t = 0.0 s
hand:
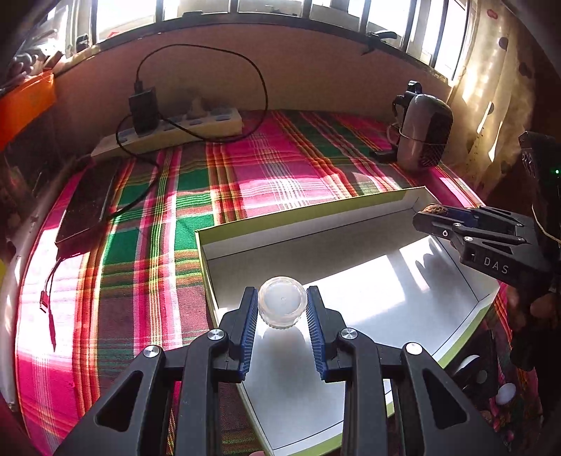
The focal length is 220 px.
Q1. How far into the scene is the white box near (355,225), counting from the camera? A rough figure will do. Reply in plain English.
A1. Roughly 0.20 m from the viewpoint.

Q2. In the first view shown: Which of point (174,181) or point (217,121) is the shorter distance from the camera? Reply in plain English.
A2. Should be point (174,181).

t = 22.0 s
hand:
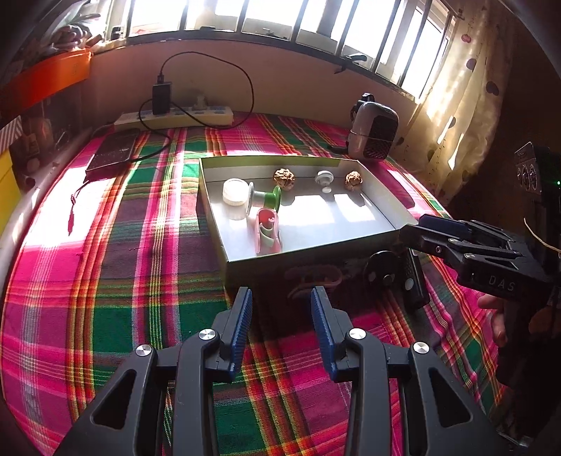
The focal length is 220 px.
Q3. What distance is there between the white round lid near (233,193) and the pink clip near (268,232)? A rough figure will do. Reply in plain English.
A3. Around 0.06 m.

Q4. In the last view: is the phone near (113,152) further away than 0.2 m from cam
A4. Yes.

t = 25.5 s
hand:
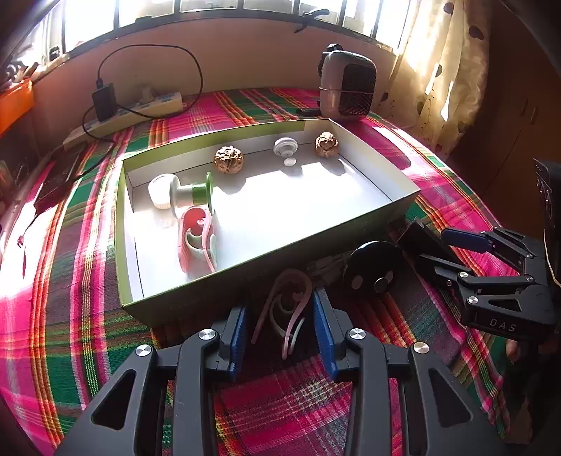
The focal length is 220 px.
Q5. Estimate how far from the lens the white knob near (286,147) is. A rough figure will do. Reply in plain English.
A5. Approximately 0.21 m.

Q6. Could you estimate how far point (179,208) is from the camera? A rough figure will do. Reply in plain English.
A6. It's roughly 0.14 m from the lens.

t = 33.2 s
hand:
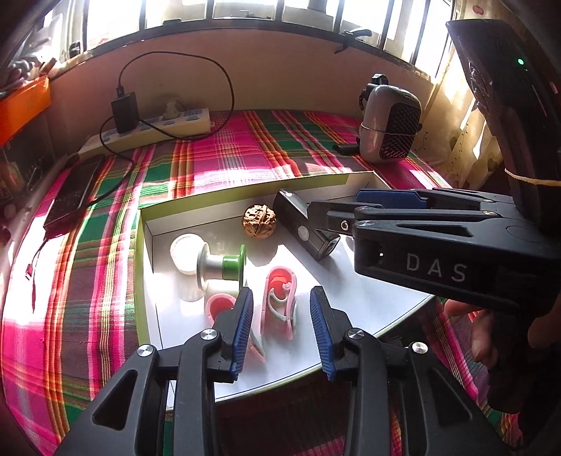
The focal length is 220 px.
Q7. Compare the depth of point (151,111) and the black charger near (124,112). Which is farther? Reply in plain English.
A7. Point (151,111) is the farther one.

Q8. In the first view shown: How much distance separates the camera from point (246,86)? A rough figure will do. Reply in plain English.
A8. 0.34 m.

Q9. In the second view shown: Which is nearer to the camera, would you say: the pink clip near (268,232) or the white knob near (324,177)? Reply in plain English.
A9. Going with the pink clip.

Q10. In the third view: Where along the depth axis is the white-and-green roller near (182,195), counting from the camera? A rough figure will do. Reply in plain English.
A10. It's about 0.14 m away.

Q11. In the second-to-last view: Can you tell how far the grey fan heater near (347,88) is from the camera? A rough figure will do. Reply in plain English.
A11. 0.27 m.

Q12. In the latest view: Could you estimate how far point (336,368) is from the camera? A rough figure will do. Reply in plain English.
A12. About 0.06 m.

